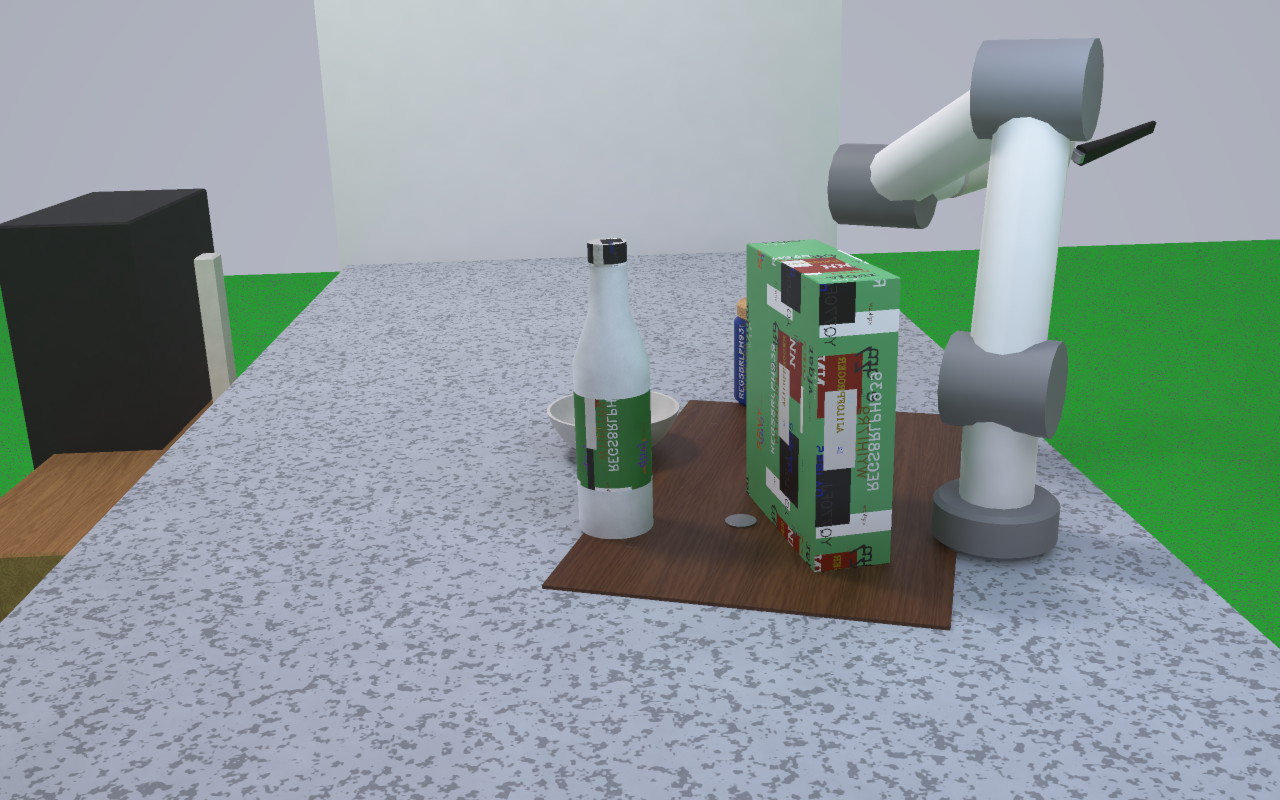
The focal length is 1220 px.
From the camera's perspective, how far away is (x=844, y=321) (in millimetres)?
841

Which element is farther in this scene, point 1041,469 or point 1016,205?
point 1041,469

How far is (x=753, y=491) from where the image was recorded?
3.367ft

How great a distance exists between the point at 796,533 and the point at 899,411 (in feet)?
1.246

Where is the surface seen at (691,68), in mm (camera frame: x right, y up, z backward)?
(87, 561, -2064)

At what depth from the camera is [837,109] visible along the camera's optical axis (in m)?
2.095

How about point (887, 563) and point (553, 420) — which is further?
point (553, 420)

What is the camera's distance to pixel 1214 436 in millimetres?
3081

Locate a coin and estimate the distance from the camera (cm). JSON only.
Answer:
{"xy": [740, 521], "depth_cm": 98.3}

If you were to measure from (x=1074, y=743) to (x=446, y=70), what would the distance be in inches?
65.15

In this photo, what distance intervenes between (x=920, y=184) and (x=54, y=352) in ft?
5.490

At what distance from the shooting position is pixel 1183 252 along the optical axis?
17.786 feet

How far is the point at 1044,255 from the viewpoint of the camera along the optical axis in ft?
2.860

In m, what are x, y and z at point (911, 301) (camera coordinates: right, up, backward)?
(1.031, 0.374, -4.629)

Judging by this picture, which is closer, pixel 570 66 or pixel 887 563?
pixel 887 563

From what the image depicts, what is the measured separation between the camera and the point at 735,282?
190.7 centimetres

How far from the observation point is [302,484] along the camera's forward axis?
1.103m

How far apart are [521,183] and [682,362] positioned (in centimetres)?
76.4
